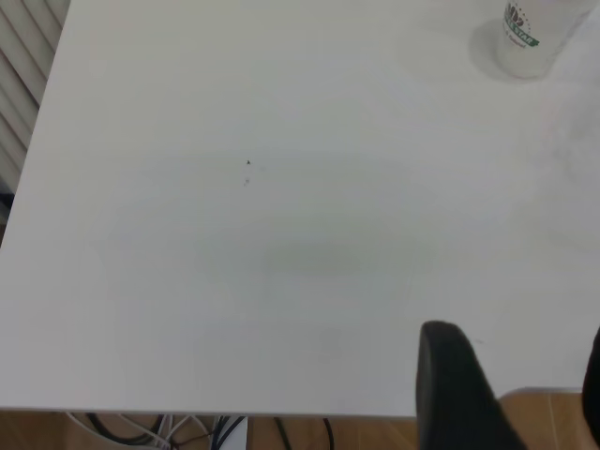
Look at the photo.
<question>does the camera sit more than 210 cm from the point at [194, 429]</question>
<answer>Nope.</answer>
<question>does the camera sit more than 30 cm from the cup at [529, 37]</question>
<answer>Yep.</answer>
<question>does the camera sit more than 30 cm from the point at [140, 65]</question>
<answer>Yep.</answer>
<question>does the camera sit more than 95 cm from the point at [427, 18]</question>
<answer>Nope.</answer>
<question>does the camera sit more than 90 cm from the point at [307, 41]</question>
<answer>Nope.</answer>
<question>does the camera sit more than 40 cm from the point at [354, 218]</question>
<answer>Yep.</answer>
